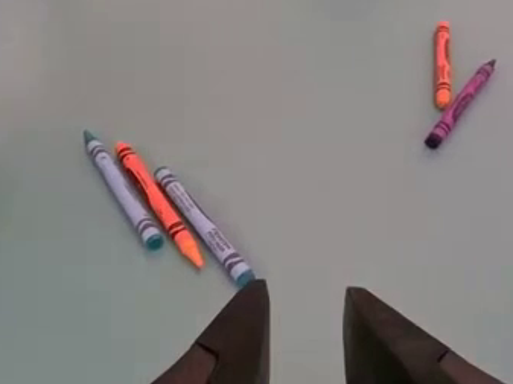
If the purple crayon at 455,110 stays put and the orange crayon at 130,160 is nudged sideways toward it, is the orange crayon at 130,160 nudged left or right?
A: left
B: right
B: right

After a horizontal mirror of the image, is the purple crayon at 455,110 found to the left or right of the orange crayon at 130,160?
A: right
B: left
B: left

